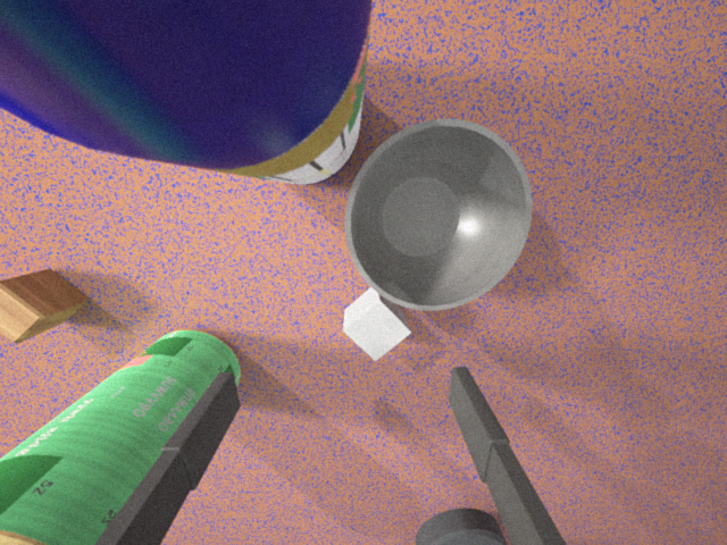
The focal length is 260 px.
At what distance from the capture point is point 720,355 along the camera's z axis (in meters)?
0.21

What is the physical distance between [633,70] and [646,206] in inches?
3.31

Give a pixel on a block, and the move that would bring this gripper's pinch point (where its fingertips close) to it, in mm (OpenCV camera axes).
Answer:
(35, 303), offset (-184, -37, 27)

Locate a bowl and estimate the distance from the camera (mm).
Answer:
(439, 215), 166 mm

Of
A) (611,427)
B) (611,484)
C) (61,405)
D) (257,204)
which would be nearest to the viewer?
(257,204)

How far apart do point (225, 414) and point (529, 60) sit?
0.24m

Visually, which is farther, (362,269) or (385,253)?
(385,253)

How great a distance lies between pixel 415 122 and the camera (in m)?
0.15

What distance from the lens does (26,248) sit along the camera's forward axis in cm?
16.6

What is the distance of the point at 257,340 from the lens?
7.56 inches

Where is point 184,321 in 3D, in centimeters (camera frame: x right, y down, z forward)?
(-13.0, 3.6, 18.5)

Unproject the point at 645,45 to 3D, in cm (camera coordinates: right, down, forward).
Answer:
(16.1, -13.0, 14.6)

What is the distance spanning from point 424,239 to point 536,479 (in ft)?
0.89

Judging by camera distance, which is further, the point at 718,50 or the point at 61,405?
the point at 61,405

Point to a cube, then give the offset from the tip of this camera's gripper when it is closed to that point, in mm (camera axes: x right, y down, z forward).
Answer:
(375, 324), offset (17, -24, 33)

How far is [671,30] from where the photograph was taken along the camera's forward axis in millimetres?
145

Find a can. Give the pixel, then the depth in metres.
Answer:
(106, 443), 0.105 metres

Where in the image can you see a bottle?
[193, 80]

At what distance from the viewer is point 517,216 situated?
5.41 inches

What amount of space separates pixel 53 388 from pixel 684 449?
55.3 centimetres

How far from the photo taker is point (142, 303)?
0.18m

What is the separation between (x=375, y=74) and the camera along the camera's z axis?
0.14 metres
